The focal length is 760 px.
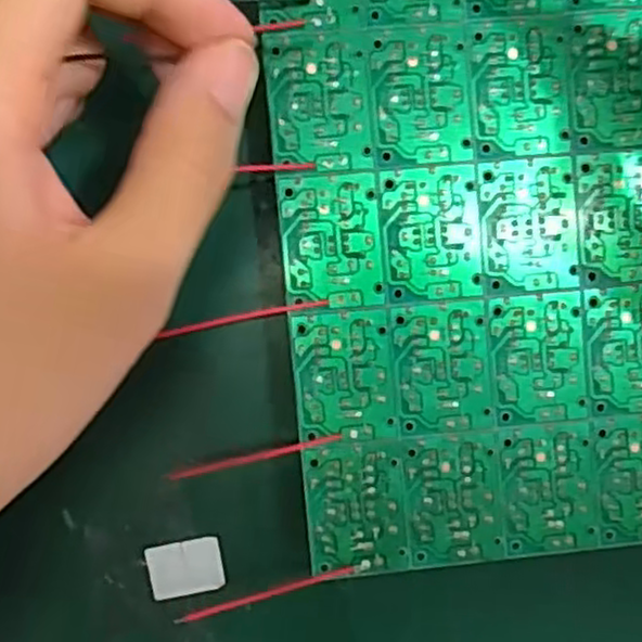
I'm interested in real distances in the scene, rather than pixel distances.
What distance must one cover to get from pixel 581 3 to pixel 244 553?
17.1 cm

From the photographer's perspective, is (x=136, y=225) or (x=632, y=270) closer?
(x=136, y=225)

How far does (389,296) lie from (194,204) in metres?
0.063

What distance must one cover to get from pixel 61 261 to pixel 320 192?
75 millimetres

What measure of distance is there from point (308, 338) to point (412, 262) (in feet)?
0.109

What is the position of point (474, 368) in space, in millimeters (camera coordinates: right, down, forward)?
(40, 12, 197)

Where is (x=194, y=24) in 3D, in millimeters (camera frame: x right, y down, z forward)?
(-24, -56, 148)

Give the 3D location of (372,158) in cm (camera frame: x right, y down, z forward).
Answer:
(1.3, -4.1, 19.4)

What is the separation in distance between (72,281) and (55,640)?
0.402 ft

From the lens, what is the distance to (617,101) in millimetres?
193

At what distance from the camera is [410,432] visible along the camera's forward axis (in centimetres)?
19.8

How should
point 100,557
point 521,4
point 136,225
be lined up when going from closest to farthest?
point 136,225
point 521,4
point 100,557

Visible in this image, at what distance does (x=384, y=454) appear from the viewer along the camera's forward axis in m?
0.198

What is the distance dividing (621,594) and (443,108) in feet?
0.496

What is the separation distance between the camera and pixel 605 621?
22.3 cm

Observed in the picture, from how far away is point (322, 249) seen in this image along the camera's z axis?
0.640ft

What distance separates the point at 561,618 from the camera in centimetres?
22.3

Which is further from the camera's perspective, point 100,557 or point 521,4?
point 100,557

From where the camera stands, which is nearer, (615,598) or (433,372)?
(433,372)

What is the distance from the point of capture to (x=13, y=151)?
0.416ft

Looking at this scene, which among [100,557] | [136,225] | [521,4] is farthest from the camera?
[100,557]

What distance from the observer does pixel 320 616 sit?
0.698ft

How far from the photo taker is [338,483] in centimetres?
19.7
